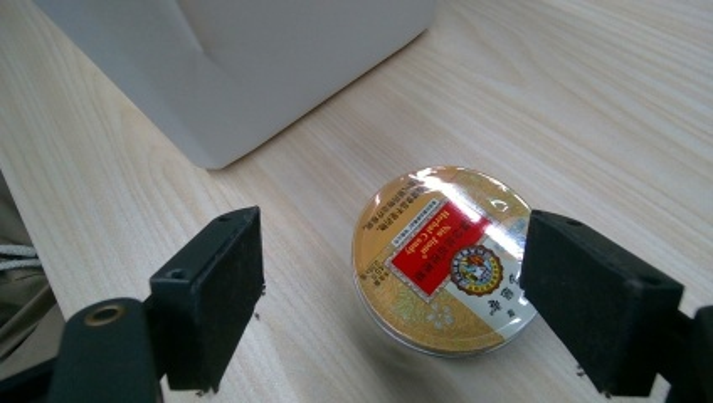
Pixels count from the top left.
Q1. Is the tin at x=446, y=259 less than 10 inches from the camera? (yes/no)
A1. yes

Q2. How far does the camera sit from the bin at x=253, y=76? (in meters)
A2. 0.150 meters

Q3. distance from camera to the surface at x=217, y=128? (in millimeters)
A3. 157 millimeters

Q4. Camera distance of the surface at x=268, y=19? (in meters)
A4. 0.136 meters

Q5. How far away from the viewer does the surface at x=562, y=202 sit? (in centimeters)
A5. 16.1 centimeters

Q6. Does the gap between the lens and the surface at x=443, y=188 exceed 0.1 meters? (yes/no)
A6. yes

